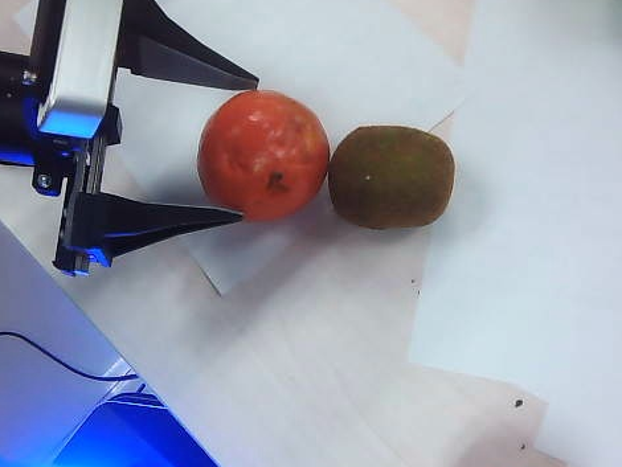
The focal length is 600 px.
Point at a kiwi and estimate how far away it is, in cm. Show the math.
Pixel: (392, 175)
Edges: (328, 177), (454, 177)
Apparent size = 454 − 328 = 126 px
True size ≈ 7.0 cm
Depth = focal length × true size / apparent size = 600 × 7.0 / 126 = 33.3 cm
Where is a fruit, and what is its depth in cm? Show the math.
Pixel: (262, 154)
Edges: (204, 126), (321, 184)
Apparent size = √((321 − 204)² + (184 − 126)²) = 131 px
True size ≈ 7.5 cm
Depth = focal length × true size / apparent size = 600 × 7.5 / 131 = 34.4 cm
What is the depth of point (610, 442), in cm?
32.7
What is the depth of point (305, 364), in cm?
37.4
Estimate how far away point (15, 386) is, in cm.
128.7
